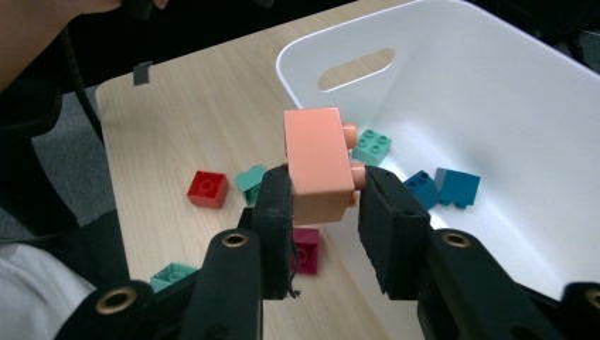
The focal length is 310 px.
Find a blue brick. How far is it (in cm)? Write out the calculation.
Position in the image: (419, 183)
Edges: (413, 176), (435, 202)
Span in the image = √((435 − 413)² + (202 − 176)²) = 34 px
Actual span ≈ 3.3 cm
Depth = focal length × actual span / span in the image = 310 × 3.3 / 34 = 30.1 cm
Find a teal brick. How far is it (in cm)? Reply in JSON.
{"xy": [374, 145], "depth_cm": 32.3}
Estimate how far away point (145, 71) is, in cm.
45.1
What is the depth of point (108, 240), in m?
0.38
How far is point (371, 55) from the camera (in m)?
0.46
